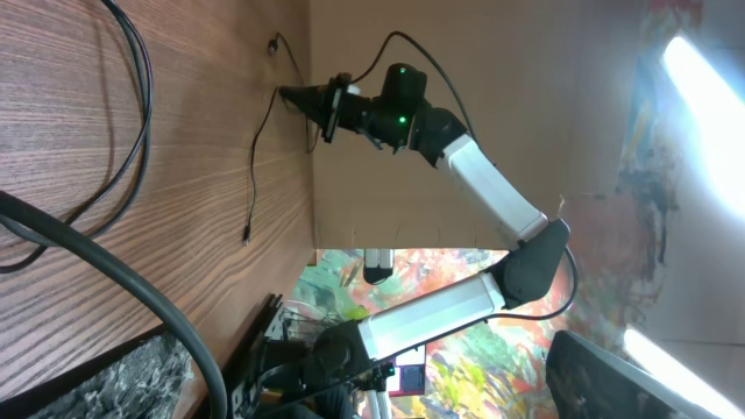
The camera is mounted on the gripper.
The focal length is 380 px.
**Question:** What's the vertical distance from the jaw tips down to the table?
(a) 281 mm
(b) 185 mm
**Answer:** (b)

